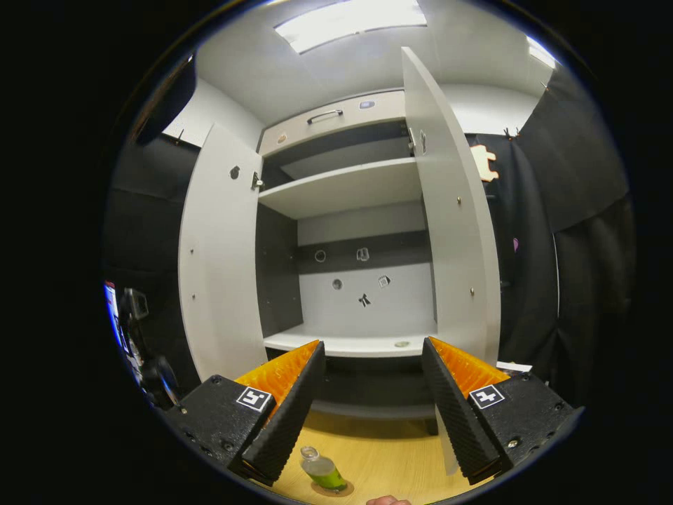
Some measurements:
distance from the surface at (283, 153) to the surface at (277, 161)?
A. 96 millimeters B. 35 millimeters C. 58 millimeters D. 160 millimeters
C
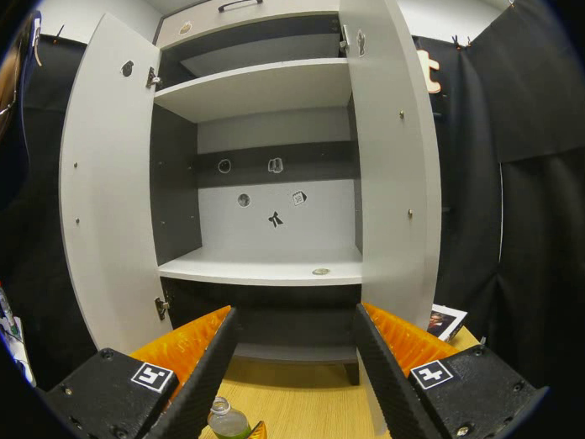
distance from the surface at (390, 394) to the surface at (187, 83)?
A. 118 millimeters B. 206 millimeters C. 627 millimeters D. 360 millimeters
C
